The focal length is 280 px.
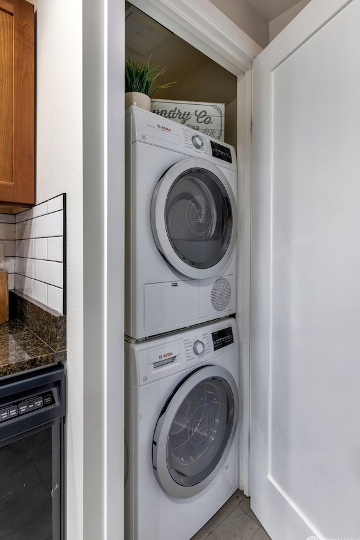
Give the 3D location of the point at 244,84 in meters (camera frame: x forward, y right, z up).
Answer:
(1.42, 0.33, 0.97)

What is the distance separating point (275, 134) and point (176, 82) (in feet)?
3.50

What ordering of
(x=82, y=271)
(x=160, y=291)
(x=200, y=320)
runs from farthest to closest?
(x=200, y=320) → (x=160, y=291) → (x=82, y=271)

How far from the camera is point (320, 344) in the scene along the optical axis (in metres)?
1.01

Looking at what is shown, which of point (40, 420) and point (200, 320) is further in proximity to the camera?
point (200, 320)

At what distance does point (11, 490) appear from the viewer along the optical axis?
819 millimetres

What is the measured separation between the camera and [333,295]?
953mm

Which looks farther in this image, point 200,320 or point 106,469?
point 200,320

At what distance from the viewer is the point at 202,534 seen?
127cm

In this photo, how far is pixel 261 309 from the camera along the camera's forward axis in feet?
4.30

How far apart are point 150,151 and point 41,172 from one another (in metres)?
0.48

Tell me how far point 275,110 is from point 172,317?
992mm

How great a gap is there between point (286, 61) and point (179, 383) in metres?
1.38

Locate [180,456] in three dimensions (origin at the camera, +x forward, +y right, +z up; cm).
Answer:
(116, 0, -76)

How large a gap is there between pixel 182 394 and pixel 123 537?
0.49 meters

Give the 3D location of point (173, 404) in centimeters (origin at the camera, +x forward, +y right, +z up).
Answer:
(105, -3, -50)

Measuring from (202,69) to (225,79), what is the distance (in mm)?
264

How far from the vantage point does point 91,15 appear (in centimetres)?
80

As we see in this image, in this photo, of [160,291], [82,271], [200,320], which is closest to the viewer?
[82,271]

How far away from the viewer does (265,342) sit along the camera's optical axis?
4.22 ft

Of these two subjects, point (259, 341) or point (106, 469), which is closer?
point (106, 469)

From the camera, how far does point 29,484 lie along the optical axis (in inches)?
33.6

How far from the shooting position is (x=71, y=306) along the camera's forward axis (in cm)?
88
